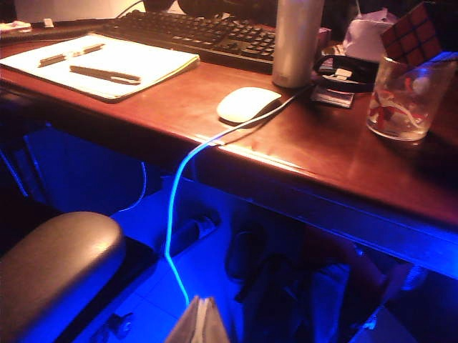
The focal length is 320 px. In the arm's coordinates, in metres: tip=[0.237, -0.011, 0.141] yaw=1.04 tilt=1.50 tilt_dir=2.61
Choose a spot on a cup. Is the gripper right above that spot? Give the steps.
Cup: pixel (409, 92)
Where the gripper would land: below the image
Gap right in the image ≈ 0.201 m
Gap up in the image ≈ 0.299 m
Image right, in the arm's axes = (cos(yaw), sin(yaw)) = (cos(1.04), sin(1.04)) = (0.506, 0.862)
Image up, in the arm's axes = (-sin(yaw), cos(yaw)) = (-0.862, 0.506)
Move = gap right × image right + gap up × image up = 0.201 × (0.506, 0.862) + 0.299 × (-0.862, 0.506) = (-0.156, 0.325) m
Goal = tip + move = (0.237, -0.011) + (-0.156, 0.325) = (0.081, 0.314) m
Distance to move = √((-0.156)² + 0.325²) = 0.361 m
Lined up (within 0.02 m)? 0.361 ≥ 0.02, so no
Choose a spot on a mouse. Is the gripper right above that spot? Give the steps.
Mouse: pixel (245, 103)
Where the gripper would land: below the image
Gap right in the image ≈ 0.020 m
Gap up in the image ≈ 0.373 m
Image right, in the arm's axes = (cos(yaw), sin(yaw)) = (cos(1.04), sin(1.04)) = (0.506, 0.862)
Image up, in the arm's axes = (-sin(yaw), cos(yaw)) = (-0.862, 0.506)
Move = gap right × image right + gap up × image up = 0.020 × (0.506, 0.862) + 0.373 × (-0.862, 0.506) = (-0.311, 0.206) m
Goal = tip + move = (0.237, -0.011) + (-0.311, 0.206) = (-0.074, 0.195) m
Distance to move = √((-0.311)² + 0.206²) = 0.373 m
Lined up (within 0.02 m)? 0.373 ≥ 0.02, so no
